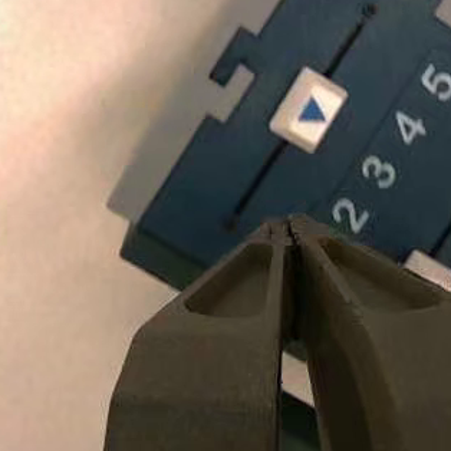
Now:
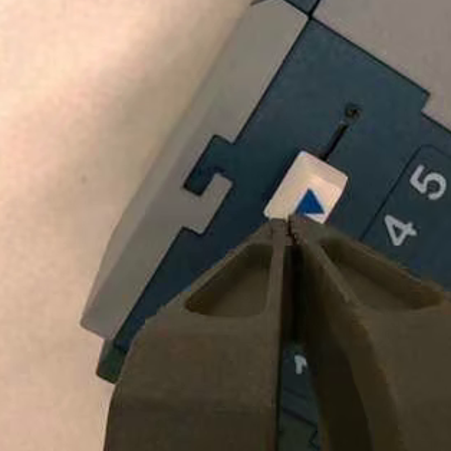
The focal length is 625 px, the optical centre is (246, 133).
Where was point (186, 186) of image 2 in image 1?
[211, 76]
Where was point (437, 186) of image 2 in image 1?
[446, 86]
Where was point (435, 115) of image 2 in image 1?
[447, 19]
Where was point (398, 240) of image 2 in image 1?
[408, 138]
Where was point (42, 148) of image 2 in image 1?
[65, 72]
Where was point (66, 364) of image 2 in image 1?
[80, 286]
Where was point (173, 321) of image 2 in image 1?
on the gripper
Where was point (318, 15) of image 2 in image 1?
out of view
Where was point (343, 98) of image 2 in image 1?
out of view
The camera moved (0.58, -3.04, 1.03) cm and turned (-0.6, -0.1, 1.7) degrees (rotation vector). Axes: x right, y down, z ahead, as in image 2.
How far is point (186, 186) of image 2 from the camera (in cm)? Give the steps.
In image 1: (211, 76)
Lens distortion: small
Corrected for the turn = (211, 76) rotated by (0.6, 0.1, -1.7) degrees = (210, 70)
Parallax in y = 70 - 186 = -116 px
Pixels from centre = 70 - 133 = -63 px
Depth = (focal length × move down - pixels from centre × move ahead) / parallax = (625 × (-3.04) - (-63) × 1.03) / (-116) = (-1900 - (-64.89)) / (-116) = -1835.11 / (-116) = 15.8 cm
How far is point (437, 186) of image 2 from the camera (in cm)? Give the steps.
In image 1: (446, 86)
Lens distortion: small
Corrected for the turn = (446, 86) rotated by (0.6, 0.1, -1.7) degrees = (446, 73)
Parallax in y = 73 - 186 = -113 px
Pixels from centre = 73 - 133 = -60 px
Depth = (focal length × move down - pixels from centre × move ahead) / parallax = (625 × (-3.04) - (-60) × 1.03) / (-113) = (-1900 - (-61.8)) / (-113) = -1838.2 / (-113) = 16.3 cm
